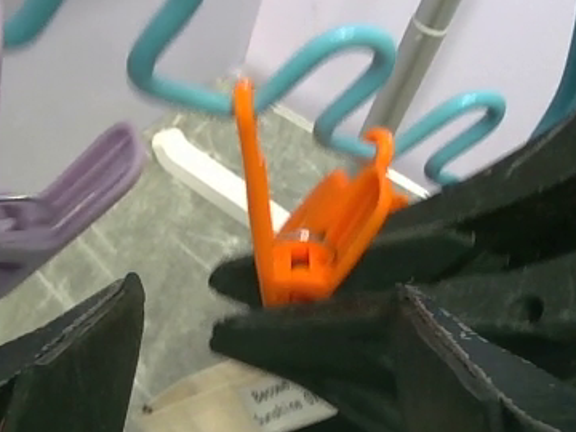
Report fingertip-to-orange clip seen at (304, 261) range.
~0.020 m.
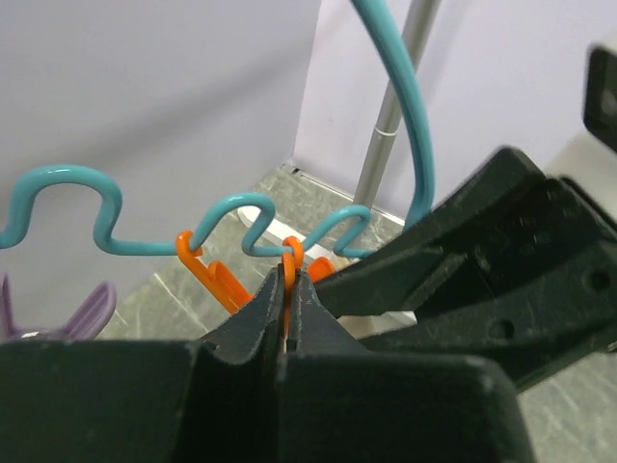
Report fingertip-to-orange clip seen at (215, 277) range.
~0.046 m.
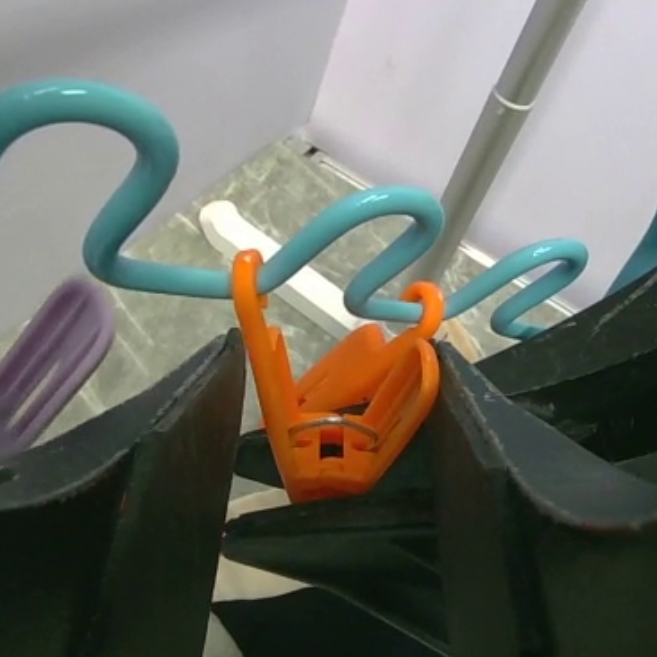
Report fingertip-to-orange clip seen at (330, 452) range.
~0.021 m.
